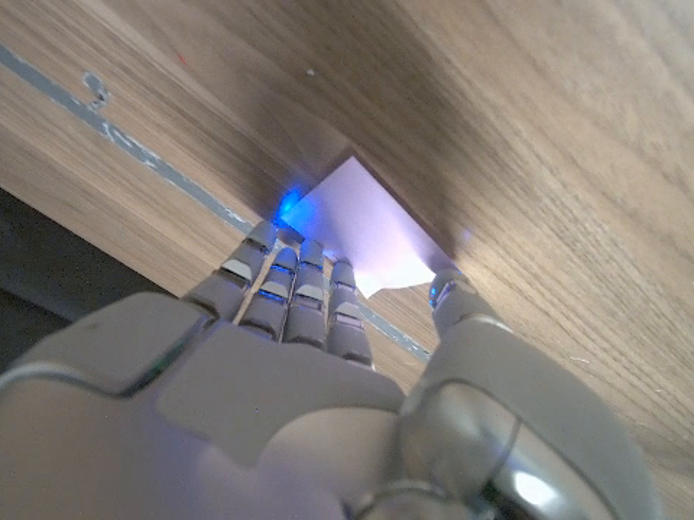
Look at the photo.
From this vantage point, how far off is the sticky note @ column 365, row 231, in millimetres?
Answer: 158 mm or so.
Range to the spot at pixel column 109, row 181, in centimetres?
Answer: 22.0 cm.
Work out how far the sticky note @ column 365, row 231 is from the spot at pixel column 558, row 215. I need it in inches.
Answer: Looks like 3.0 in.
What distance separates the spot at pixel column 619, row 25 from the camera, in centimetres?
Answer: That's 7.7 cm.
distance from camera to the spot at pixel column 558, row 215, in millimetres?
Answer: 116 mm from the camera.
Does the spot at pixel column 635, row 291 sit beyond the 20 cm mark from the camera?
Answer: no
